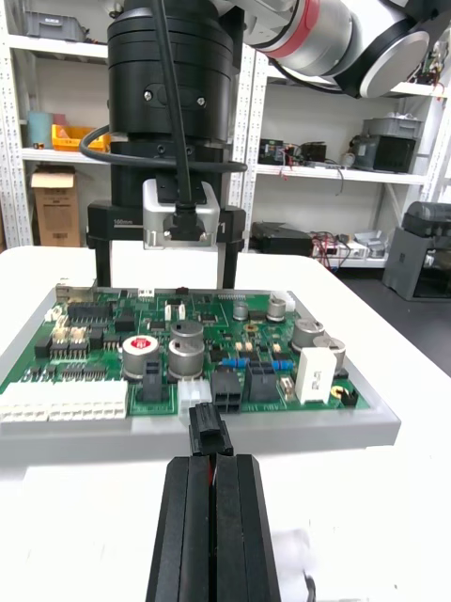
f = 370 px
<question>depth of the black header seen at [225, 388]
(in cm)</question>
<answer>16 centimeters.</answer>
